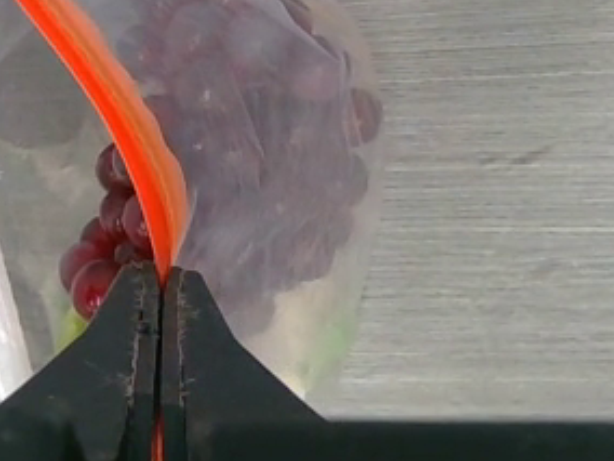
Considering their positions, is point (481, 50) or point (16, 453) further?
point (481, 50)

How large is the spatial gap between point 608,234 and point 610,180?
24 millimetres

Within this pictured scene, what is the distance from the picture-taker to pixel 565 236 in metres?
0.395

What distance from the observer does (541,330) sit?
1.319 feet

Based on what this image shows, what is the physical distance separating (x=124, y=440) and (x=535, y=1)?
1.147ft

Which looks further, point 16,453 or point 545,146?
point 545,146

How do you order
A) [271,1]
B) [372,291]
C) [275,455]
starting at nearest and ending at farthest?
[275,455] → [271,1] → [372,291]

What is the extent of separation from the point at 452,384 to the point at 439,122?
0.395 ft

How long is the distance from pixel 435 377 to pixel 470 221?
7.4cm

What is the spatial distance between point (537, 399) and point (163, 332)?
327 millimetres

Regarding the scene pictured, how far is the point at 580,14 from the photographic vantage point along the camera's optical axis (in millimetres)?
382

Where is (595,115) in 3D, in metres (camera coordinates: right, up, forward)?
(0.124, 0.050, 0.388)

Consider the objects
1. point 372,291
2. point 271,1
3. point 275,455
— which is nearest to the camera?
point 275,455

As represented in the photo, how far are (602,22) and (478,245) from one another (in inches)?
4.32

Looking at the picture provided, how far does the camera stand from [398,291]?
401 mm

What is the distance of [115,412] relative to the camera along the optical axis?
81 millimetres

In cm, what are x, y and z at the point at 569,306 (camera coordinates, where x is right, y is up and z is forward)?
(11.5, -3.3, 40.0)

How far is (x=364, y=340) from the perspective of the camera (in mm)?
405

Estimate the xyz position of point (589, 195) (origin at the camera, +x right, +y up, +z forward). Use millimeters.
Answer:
(122, 16, 393)

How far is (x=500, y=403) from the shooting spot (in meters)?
0.408

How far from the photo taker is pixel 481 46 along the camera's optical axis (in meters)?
0.385

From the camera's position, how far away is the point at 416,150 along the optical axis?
0.392m

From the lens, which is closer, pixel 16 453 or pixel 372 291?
pixel 16 453
